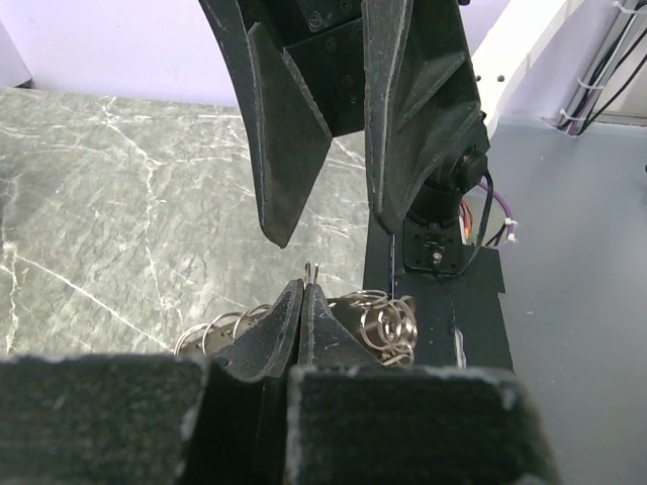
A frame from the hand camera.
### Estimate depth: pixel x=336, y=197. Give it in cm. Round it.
About 55 cm

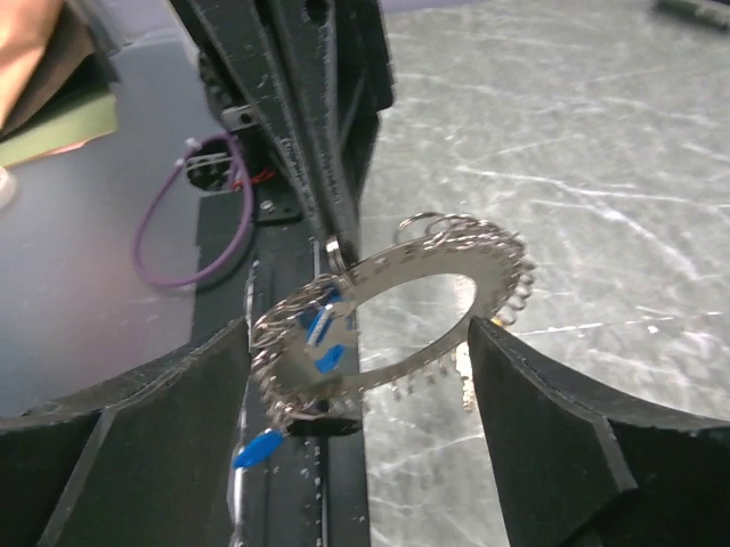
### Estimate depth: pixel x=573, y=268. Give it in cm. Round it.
About 42 cm

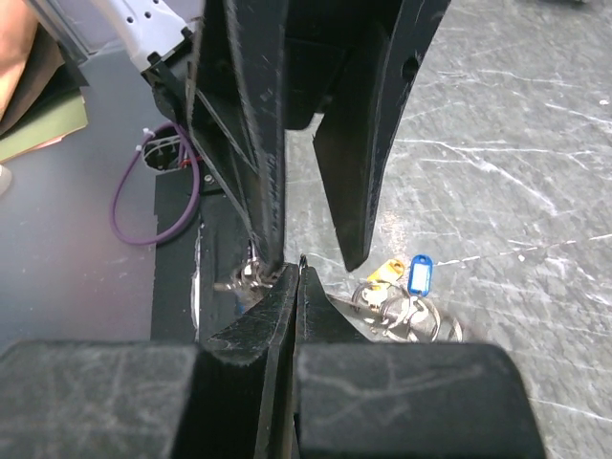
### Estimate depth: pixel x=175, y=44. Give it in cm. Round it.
About 40 cm

